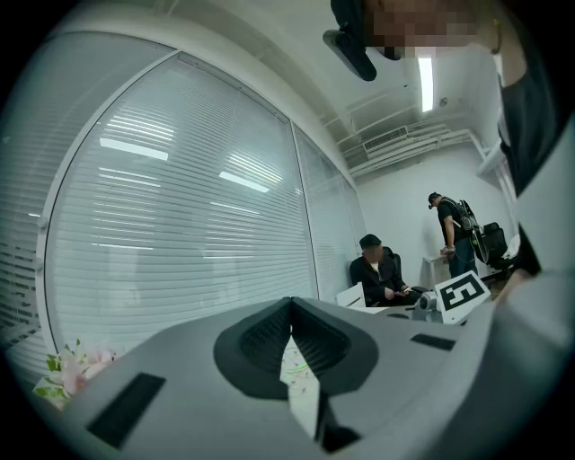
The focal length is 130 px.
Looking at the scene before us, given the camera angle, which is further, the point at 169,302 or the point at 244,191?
the point at 244,191

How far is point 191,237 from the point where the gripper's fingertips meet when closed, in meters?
0.39

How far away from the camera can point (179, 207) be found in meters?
0.35

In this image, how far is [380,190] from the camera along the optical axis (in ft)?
7.83

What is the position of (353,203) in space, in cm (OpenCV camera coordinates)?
(107.1, -43.7, 208.2)

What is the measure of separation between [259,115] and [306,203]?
713mm

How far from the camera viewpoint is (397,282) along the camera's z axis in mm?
1062

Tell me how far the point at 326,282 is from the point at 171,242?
2.905 ft

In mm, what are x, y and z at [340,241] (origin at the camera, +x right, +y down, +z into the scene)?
(488, 106, 1229)

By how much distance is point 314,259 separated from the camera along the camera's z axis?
82.2 cm

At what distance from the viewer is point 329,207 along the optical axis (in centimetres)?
121.7

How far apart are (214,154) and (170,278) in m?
0.47

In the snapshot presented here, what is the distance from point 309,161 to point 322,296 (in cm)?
111.2

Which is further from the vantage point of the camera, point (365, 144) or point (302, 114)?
point (365, 144)

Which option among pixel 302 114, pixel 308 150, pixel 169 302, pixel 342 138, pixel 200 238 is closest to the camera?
pixel 169 302

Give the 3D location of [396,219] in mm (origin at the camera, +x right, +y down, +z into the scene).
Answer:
(2029, -195, 2146)

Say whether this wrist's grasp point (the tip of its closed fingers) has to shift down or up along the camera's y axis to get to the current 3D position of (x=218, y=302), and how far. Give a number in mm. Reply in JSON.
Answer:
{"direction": "down", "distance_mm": 178}

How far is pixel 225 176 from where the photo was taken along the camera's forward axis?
0.50m

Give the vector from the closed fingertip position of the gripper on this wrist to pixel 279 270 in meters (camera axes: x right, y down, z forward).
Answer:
(-0.047, 0.136, 0.500)

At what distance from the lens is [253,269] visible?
0.51 metres

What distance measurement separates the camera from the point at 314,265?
81.2 centimetres

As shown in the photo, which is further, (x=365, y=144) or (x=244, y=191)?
(x=365, y=144)

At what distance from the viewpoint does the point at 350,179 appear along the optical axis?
244.8 centimetres

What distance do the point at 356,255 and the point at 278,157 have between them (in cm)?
140.5

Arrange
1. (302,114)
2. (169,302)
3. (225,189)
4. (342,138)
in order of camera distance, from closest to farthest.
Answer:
(169,302) < (225,189) < (302,114) < (342,138)

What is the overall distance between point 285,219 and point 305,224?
0.588ft

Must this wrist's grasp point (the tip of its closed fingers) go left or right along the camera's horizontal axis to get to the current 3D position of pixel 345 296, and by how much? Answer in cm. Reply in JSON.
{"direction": "right", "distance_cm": 39.2}
